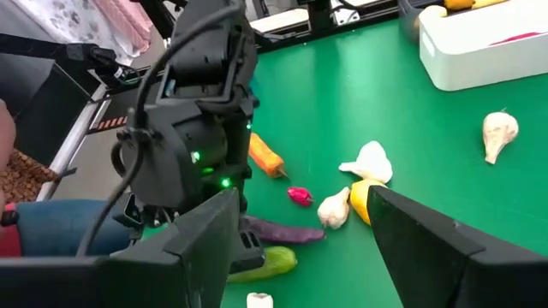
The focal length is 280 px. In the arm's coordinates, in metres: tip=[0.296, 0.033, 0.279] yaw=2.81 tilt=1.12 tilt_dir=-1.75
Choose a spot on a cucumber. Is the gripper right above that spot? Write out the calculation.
Cucumber: pixel (280, 262)
Spot straight below the gripper: below the picture
Offset right in the picture ≈ -0.075 m
Offset up in the picture ≈ 0.068 m
Picture right, in the arm's axes = (cos(yaw), sin(yaw)) = (cos(2.81), sin(2.81)) = (-0.946, 0.326)
Picture up, in the arm's axes = (-sin(yaw), cos(yaw)) = (-0.326, -0.946)
Move = offset right × picture right + offset up × picture up = -0.075 × (-0.946, 0.326) + 0.068 × (-0.326, -0.946) = (0.049, -0.089) m
Target = tip + move = (0.296, 0.033) + (0.049, -0.089) = (0.345, -0.056) m
Length of the move = √(0.049² + (-0.089)²) = 0.102 m
Lined up (within 0.02 m)? 0.102 ≥ 0.02, so no
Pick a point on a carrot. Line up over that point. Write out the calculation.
Carrot: pixel (269, 162)
Spot straight below the gripper: below the picture
Offset right in the picture ≈ -0.091 m
Offset up in the picture ≈ 0.232 m
Picture right, in the arm's axes = (cos(yaw), sin(yaw)) = (cos(2.81), sin(2.81)) = (-0.946, 0.326)
Picture up, in the arm's axes = (-sin(yaw), cos(yaw)) = (-0.326, -0.946)
Move = offset right × picture right + offset up × picture up = -0.091 × (-0.946, 0.326) + 0.232 × (-0.326, -0.946) = (0.010, -0.249) m
Target = tip + move = (0.296, 0.033) + (0.010, -0.249) = (0.306, -0.216) m
Length of the move = √(0.010² + (-0.249)²) = 0.249 m
Already lined up (within 0.02 m)? 0.249 ≥ 0.02, so no
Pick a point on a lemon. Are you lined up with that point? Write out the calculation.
Lemon: pixel (360, 186)
Spot straight below the gripper: below the picture
Offset right in the picture ≈ 0.038 m
Offset up in the picture ≈ 0.151 m
Picture right, in the arm's axes = (cos(yaw), sin(yaw)) = (cos(2.81), sin(2.81)) = (-0.946, 0.326)
Picture up, in the arm's axes = (-sin(yaw), cos(yaw)) = (-0.326, -0.946)
Move = offset right × picture right + offset up × picture up = 0.038 × (-0.946, 0.326) + 0.151 × (-0.326, -0.946) = (-0.085, -0.130) m
Target = tip + move = (0.296, 0.033) + (-0.085, -0.130) = (0.211, -0.097) m
Length of the move = √((-0.085)² + (-0.130)²) = 0.155 m
Lined up (within 0.02 m)? 0.155 ≥ 0.02, so no
